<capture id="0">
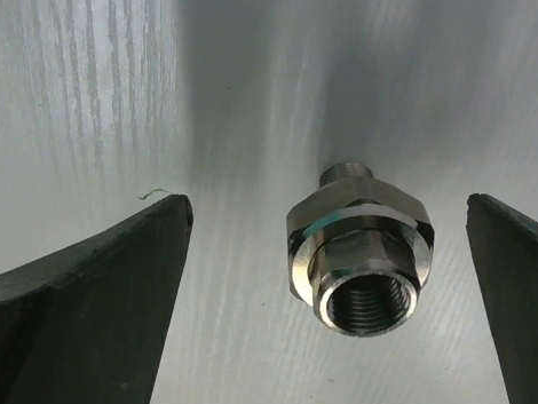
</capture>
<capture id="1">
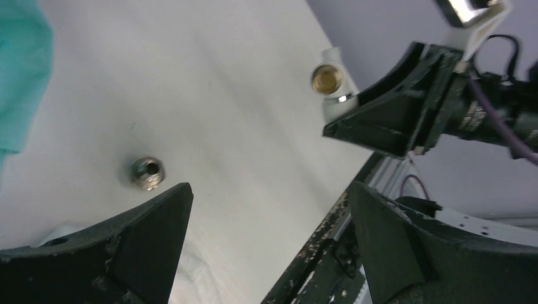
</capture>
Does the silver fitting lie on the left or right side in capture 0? right
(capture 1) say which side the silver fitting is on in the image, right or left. left
